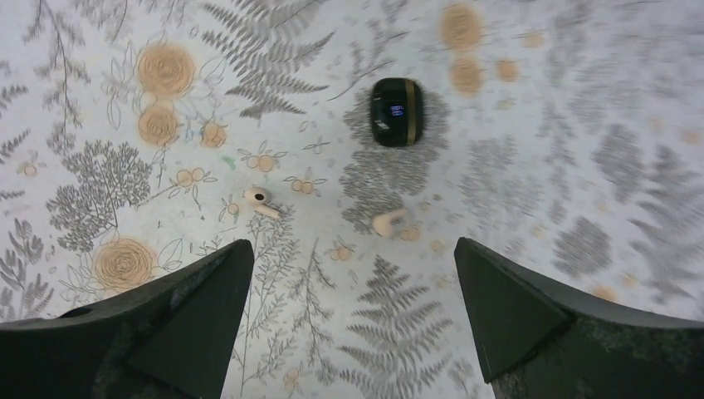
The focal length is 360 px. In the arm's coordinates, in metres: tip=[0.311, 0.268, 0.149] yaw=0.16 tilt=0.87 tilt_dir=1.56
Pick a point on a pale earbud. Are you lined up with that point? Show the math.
Pale earbud: pixel (255, 194)
Spot straight below the gripper: (321, 223)
Offset right in the image ≈ -0.050 m
Offset up in the image ≈ 0.024 m
Image right, in the arm's axes = (cos(yaw), sin(yaw)) = (cos(0.16), sin(0.16)) = (0.987, 0.159)
Image up, in the arm's axes = (-sin(yaw), cos(yaw)) = (-0.159, 0.987)
Move = offset right × image right + offset up × image up = -0.050 × (0.987, 0.159) + 0.024 × (-0.159, 0.987) = (-0.053, 0.016) m
Goal = tip + move = (0.311, 0.268) + (-0.053, 0.016) = (0.258, 0.284) m
Distance to move = √((-0.053)² + 0.016²) = 0.055 m
Lined up (within 0.02 m)? 0.055 ≥ 0.02, so no
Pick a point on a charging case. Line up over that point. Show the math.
Charging case: pixel (397, 96)
Spot straight below the gripper: (321, 223)
Offset right in the image ≈ 0.056 m
Offset up in the image ≈ 0.098 m
Image right, in the arm's axes = (cos(yaw), sin(yaw)) = (cos(0.16), sin(0.16)) = (0.987, 0.159)
Image up, in the arm's axes = (-sin(yaw), cos(yaw)) = (-0.159, 0.987)
Move = offset right × image right + offset up × image up = 0.056 × (0.987, 0.159) + 0.098 × (-0.159, 0.987) = (0.040, 0.106) m
Goal = tip + move = (0.311, 0.268) + (0.040, 0.106) = (0.351, 0.374) m
Distance to move = √(0.040² + 0.106²) = 0.113 m
Lined up to begin with (within 0.02 m)? 0.113 ≥ 0.02, so no
